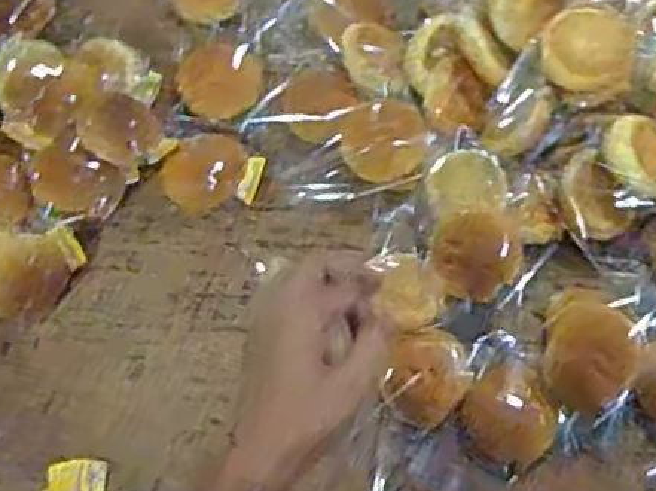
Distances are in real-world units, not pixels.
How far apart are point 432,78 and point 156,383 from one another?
44.2cm

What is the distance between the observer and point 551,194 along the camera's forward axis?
88.9cm

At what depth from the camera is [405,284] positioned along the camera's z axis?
870 millimetres

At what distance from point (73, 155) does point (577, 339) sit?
0.556 metres

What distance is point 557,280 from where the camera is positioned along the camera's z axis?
0.899m

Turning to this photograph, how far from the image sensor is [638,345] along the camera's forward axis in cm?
84.5

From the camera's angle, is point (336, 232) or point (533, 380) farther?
point (336, 232)

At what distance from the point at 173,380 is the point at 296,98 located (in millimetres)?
344

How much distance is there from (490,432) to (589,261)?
0.209m

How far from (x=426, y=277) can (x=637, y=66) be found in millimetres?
311

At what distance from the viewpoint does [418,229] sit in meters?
0.885

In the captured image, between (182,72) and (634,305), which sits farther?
(182,72)

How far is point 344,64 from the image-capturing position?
38.36 inches

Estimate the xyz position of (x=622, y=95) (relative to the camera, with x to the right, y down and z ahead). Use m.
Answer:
(0.305, -0.155, 0.873)

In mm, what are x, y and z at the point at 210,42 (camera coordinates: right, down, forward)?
(-137, -237, 993)

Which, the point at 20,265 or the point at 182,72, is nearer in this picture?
the point at 20,265

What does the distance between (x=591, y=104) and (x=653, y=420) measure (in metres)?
0.321

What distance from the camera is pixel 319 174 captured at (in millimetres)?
931

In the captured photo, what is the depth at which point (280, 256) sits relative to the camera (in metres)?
0.942

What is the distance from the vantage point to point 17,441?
885 millimetres

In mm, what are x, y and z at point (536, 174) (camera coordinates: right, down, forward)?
(217, -74, 885)
